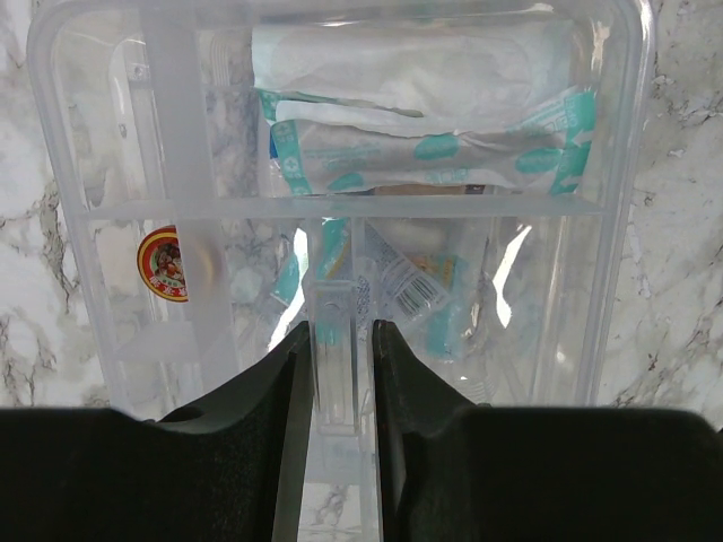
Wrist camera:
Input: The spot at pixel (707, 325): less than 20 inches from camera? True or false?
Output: True.
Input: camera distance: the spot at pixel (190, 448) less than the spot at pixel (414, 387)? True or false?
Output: True.
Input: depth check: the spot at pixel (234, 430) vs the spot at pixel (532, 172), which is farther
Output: spot at pixel (532, 172)
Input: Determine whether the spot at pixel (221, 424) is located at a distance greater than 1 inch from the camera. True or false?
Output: True.
